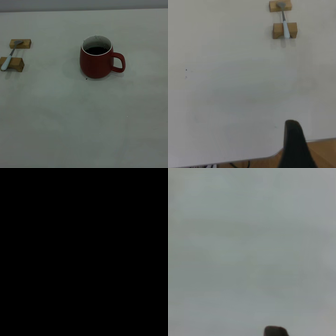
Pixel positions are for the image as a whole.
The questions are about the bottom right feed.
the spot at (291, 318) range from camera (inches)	19.8
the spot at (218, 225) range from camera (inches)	22.4
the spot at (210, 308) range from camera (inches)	19.6
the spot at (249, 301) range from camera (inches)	20.1
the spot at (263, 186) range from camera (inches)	24.3
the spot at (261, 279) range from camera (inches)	20.8
